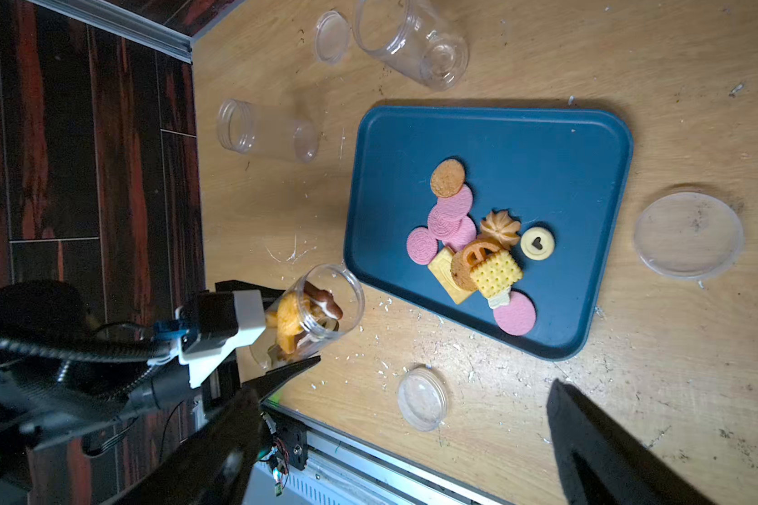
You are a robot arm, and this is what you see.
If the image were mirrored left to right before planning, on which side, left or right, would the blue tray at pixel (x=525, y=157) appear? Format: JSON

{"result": "left"}

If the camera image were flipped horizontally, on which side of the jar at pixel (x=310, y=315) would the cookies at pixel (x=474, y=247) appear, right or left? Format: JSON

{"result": "left"}

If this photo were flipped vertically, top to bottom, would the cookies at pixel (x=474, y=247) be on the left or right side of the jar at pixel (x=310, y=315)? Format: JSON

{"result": "right"}

